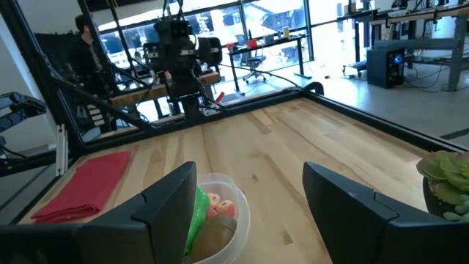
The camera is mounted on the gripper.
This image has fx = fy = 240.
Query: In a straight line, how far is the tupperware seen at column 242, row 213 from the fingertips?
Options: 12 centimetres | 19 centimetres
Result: 19 centimetres
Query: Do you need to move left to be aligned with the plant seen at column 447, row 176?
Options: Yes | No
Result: No
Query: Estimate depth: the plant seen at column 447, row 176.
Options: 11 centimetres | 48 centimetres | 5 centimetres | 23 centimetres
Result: 23 centimetres
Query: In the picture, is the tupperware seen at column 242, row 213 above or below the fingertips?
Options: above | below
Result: below
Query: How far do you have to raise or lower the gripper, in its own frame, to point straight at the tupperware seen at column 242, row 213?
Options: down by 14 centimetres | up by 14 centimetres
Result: down by 14 centimetres
